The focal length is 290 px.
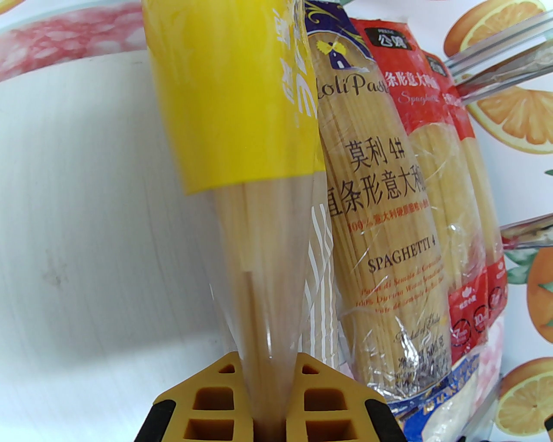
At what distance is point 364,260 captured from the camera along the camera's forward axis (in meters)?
0.128

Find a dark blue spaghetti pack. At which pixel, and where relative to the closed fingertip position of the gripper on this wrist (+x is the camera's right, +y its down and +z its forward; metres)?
[380,194], offset (0.059, -0.060, 0.041)

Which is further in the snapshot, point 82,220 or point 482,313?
point 482,313

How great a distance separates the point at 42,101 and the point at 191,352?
14.2 centimetres

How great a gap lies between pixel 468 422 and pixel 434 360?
0.494 meters

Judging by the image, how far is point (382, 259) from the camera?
0.424 feet

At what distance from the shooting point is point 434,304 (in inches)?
5.34

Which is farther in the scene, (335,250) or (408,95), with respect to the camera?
(408,95)

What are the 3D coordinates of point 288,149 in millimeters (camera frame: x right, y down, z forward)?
(4, -16, 62)

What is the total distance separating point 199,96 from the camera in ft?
0.187

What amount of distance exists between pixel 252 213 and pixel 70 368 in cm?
11.2

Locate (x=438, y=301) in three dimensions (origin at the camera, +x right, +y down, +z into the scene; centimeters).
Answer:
(9.5, 4.4, 13.7)

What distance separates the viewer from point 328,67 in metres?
0.137

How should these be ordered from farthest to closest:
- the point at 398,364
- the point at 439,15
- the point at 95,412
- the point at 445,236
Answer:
the point at 439,15
the point at 445,236
the point at 398,364
the point at 95,412

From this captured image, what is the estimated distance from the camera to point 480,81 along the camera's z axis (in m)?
0.201

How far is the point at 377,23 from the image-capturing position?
0.170 m

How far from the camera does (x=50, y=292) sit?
0.094m

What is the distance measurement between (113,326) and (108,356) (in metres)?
0.015

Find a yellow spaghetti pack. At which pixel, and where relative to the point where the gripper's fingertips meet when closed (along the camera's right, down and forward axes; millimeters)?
(233,108), offset (-2, -69, -35)
